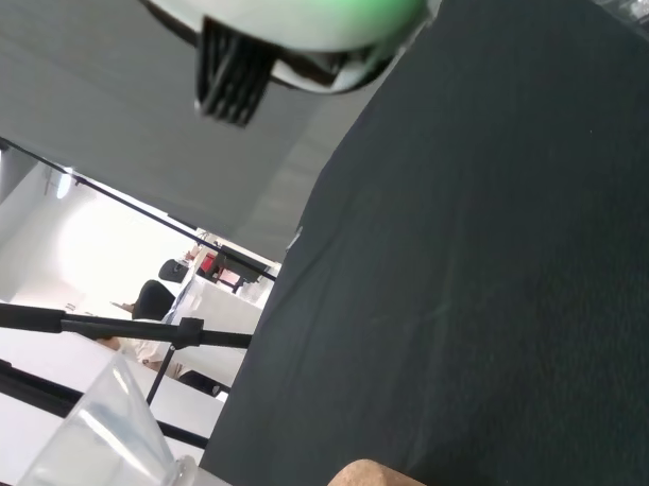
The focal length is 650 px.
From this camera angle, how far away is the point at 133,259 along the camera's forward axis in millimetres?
6096

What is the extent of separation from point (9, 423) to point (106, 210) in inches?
191.50

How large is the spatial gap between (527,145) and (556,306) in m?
0.120

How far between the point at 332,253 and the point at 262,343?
0.526ft

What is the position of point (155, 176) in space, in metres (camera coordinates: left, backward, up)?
(0.399, -1.545, 0.157)

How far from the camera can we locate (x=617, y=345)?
0.188 meters

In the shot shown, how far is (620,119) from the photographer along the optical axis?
25.2 cm

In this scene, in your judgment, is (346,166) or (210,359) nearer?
(346,166)

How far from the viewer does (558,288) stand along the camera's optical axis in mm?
232

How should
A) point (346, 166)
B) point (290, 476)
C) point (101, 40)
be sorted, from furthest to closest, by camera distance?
point (101, 40), point (346, 166), point (290, 476)

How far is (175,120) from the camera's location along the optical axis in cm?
137.7

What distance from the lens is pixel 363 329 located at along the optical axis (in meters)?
0.414

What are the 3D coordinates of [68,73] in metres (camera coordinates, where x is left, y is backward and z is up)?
(0.522, -1.343, 0.347)

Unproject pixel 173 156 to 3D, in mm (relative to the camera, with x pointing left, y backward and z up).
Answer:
(340, -1472, 196)

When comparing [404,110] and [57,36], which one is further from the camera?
[57,36]

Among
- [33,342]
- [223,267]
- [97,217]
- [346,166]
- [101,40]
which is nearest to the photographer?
[346,166]

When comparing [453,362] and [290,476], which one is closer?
[453,362]

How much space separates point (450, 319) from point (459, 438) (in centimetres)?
7.0

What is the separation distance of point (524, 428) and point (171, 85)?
1209mm

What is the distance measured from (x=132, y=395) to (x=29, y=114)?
1439mm

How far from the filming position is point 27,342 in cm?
181.0

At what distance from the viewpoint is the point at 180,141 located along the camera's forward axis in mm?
1429

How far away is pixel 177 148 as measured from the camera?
1.446 metres
